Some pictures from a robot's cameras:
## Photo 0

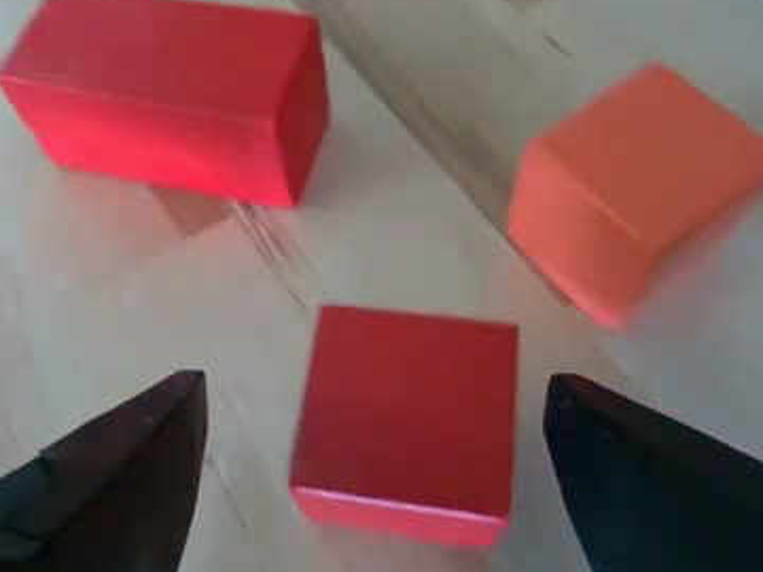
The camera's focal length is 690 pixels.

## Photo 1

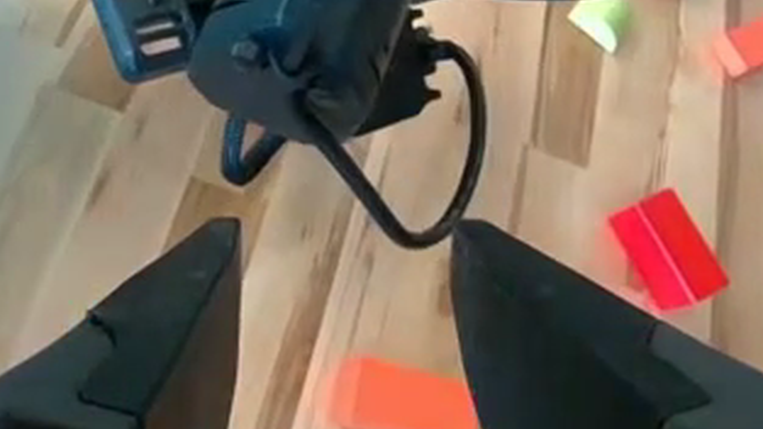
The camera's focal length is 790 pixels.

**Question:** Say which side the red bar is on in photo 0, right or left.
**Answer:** Left

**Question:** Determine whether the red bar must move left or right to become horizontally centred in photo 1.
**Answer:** Left

